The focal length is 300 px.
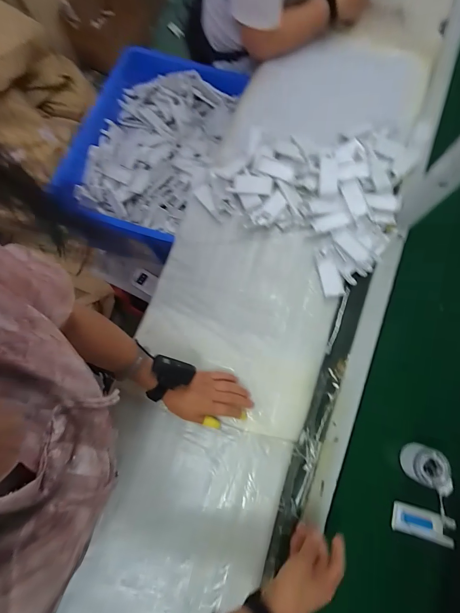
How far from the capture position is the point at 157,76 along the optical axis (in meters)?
0.859

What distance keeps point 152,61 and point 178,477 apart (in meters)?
1.041

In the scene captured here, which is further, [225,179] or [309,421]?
[225,179]

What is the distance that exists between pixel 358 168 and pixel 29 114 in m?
1.274

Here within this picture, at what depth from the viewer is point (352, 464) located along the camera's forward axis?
69.4cm

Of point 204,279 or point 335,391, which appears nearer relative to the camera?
point 335,391

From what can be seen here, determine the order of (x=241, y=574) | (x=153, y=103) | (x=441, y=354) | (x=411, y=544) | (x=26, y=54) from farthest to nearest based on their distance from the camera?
(x=26, y=54) → (x=153, y=103) → (x=441, y=354) → (x=411, y=544) → (x=241, y=574)

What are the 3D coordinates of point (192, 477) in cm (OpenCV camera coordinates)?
(-6.7, 30.9, 54.7)

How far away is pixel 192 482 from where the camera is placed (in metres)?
0.546

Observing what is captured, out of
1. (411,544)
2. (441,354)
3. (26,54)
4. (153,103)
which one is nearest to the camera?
(411,544)

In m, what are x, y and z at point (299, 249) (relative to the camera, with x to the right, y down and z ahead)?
(0.147, -0.121, 0.639)

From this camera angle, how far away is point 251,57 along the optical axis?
0.847 m

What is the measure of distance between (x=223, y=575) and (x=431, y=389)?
0.590 meters

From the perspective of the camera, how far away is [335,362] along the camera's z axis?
590 mm

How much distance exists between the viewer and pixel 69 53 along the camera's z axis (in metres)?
1.756

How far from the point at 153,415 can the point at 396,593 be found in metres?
0.502

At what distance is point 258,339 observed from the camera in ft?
2.029

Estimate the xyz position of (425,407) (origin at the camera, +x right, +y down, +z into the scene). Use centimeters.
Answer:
(45.8, 23.8, 71.2)

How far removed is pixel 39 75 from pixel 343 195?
1477mm

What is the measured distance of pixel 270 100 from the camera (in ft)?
2.823

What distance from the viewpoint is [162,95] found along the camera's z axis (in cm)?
86.2

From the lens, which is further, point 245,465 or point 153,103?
point 153,103

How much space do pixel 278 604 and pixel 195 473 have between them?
0.219m
